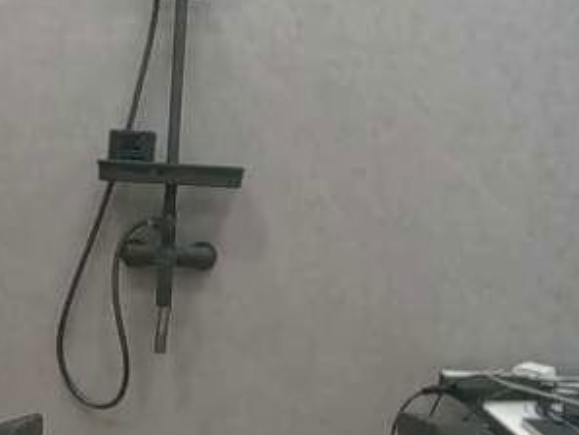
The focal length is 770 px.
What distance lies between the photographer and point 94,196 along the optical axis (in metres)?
1.548

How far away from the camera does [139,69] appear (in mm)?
1544

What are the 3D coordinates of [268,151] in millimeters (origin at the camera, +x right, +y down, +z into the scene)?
(-47, -133, 1583)

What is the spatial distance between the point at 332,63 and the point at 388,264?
0.425 metres

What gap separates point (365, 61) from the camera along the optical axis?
5.232 ft

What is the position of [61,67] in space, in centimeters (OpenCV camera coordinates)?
(-46.3, -30.5, 152.8)

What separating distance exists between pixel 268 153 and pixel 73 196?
40.9cm

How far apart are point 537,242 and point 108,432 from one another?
0.972m

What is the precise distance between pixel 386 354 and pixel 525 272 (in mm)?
328

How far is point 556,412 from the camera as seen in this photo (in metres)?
1.330

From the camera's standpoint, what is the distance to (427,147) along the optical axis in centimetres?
161.7

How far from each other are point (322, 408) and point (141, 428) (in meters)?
0.384

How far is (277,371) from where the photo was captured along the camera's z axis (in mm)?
1607

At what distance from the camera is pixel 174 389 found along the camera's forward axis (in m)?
1.585

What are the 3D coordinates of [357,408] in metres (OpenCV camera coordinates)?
(0.140, 0.403, 1.629)

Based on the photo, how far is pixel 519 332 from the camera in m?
1.657

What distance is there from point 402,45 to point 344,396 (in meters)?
0.728

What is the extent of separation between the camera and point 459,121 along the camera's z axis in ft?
5.319
